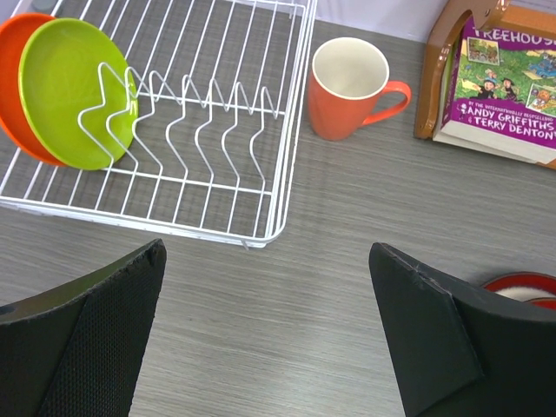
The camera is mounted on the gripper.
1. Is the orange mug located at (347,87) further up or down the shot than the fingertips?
Up
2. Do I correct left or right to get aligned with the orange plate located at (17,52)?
left
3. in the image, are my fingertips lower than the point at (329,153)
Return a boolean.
True
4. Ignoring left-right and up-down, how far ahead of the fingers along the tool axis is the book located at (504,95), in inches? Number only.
10.4
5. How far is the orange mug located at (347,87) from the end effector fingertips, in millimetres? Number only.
339
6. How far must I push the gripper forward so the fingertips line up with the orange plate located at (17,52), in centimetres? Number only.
22.8
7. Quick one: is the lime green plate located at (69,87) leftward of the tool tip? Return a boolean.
True
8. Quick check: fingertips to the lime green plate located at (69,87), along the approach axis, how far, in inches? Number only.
9.3
